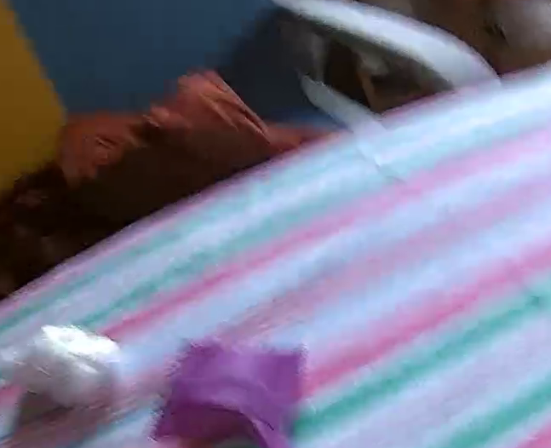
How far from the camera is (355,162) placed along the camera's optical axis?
367mm

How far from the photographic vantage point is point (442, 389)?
213 mm

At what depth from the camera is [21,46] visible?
2.367 feet

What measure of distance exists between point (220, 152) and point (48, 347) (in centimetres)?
20.2

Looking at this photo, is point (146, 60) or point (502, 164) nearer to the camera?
point (502, 164)

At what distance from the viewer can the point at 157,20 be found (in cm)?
77.8

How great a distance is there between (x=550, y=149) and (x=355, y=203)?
151 millimetres

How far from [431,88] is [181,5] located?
443mm

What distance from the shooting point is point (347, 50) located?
1.206 meters

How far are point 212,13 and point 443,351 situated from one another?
72.2 centimetres

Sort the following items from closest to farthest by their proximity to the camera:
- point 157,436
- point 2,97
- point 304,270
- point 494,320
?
point 157,436 → point 494,320 → point 304,270 → point 2,97

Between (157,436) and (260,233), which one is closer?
(157,436)

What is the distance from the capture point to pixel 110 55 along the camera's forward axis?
0.770 metres

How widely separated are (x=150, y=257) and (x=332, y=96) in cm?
67.7

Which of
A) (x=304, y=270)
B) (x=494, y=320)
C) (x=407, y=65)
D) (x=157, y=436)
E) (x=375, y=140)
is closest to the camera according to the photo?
(x=157, y=436)

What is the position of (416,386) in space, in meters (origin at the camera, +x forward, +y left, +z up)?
(0.218, -0.063, -0.069)

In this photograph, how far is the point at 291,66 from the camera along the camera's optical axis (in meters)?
0.870

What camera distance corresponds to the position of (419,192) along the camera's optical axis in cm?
32.5

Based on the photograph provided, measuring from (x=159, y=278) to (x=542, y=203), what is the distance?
24.1cm

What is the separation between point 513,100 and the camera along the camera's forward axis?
1.306 ft

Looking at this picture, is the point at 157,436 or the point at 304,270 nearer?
the point at 157,436

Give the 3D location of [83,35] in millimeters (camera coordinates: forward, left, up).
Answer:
(747, 284, 313)

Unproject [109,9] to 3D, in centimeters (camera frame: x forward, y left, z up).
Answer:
(74.9, 24.4, 35.2)
